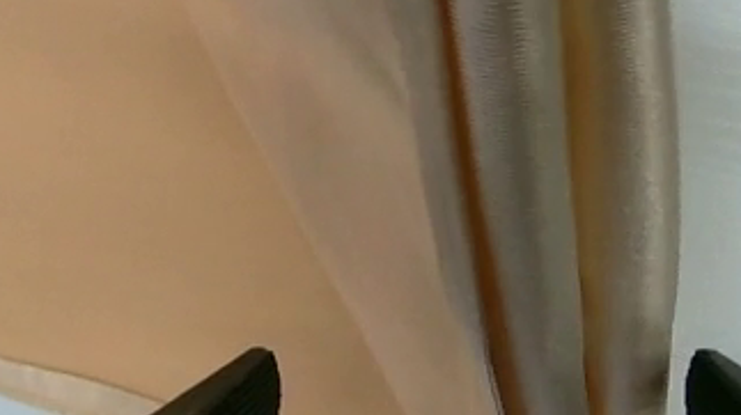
For the cloth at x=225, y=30, what's the left/right correction for the gripper? In centimetres, please.
Answer:
Left 5.8 cm.
How far past the fingertips, in the pointing direction, is the cloth? In centimetres, please.
Answer:
8.8 cm.
